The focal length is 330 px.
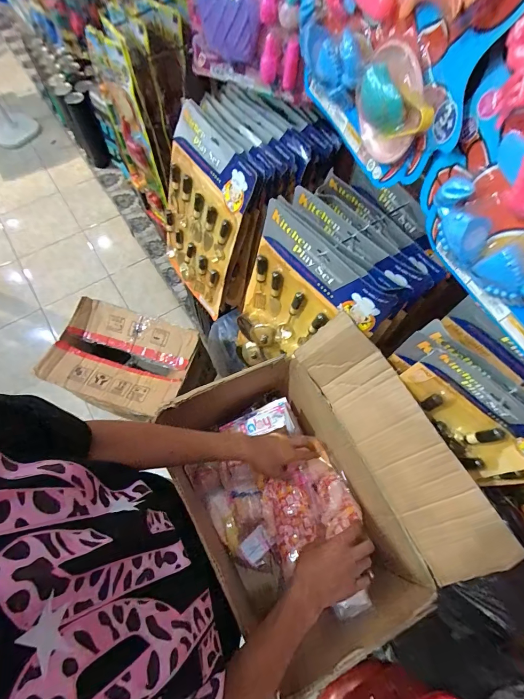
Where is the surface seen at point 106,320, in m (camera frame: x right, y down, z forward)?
(-0.539, -0.102, 1.134)

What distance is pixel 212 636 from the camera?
36.6 cm

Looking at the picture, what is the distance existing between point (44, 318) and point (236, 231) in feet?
5.560

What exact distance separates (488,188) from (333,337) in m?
0.355

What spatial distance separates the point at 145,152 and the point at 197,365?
28.98 inches

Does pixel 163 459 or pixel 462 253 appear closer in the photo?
pixel 462 253

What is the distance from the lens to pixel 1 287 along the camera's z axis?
206.2 centimetres

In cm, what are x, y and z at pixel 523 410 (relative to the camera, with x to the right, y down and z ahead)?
(34.4, 8.0, 44.0)

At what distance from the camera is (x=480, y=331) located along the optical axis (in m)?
0.541

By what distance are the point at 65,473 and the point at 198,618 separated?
0.695 ft

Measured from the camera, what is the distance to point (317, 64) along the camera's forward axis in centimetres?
35.0

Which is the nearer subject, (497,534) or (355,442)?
(497,534)

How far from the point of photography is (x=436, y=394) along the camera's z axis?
51.6 centimetres

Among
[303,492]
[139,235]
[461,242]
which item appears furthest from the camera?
[139,235]

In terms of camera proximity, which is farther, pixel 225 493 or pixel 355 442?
pixel 225 493

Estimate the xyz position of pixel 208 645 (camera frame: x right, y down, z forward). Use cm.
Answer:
(-5.7, 31.3, 34.8)

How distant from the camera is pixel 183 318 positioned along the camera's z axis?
72.11 inches

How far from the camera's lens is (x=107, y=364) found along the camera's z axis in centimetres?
107.2

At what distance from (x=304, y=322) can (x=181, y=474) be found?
373mm

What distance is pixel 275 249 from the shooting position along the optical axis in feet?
2.054

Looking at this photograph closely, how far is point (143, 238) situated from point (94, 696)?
2.095 m

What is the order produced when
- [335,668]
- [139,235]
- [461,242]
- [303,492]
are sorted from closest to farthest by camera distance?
[461,242]
[335,668]
[303,492]
[139,235]

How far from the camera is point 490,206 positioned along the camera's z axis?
10.07 inches
